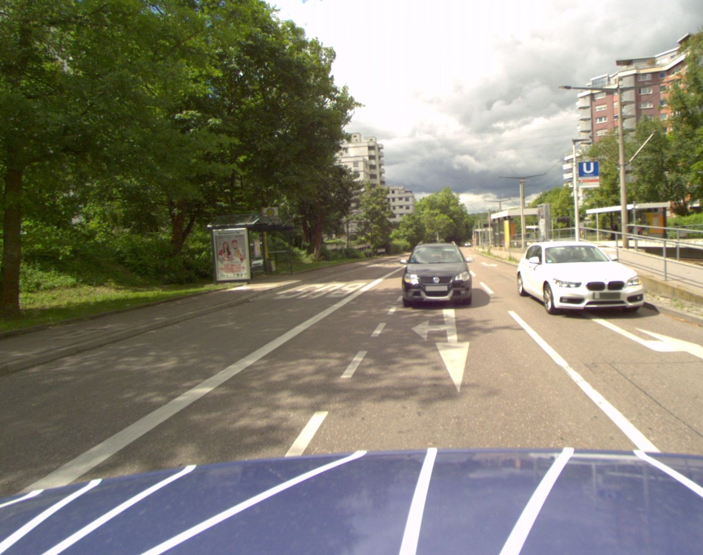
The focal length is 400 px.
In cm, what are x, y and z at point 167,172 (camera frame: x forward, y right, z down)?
(1150, -461, -277)

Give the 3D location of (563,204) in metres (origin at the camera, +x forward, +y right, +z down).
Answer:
(70.55, 41.11, -13.92)

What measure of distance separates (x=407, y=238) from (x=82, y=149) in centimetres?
6648

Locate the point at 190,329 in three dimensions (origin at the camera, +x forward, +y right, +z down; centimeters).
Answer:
(933, -318, 105)

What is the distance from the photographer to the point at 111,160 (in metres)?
9.22

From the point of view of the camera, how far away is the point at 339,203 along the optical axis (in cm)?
3673

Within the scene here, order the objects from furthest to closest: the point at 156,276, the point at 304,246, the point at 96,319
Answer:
the point at 304,246
the point at 156,276
the point at 96,319

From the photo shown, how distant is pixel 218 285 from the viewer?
1750 centimetres

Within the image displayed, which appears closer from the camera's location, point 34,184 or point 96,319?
point 96,319

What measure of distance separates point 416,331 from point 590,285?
3.31 meters

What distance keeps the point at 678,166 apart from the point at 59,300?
192 feet

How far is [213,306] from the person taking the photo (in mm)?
12009

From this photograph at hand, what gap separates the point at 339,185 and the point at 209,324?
29879 mm

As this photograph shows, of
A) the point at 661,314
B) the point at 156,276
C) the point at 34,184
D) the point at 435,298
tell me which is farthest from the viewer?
the point at 156,276

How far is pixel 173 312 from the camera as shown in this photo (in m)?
11.3

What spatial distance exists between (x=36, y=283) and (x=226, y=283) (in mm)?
5453

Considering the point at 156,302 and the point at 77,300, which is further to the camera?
the point at 77,300

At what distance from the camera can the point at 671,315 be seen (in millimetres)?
6437

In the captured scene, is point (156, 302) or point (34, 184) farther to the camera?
point (156, 302)

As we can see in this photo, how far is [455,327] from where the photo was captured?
748 cm

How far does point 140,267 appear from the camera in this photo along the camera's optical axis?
64.8 feet

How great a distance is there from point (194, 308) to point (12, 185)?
4.74 metres

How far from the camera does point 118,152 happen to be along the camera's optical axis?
30.1ft
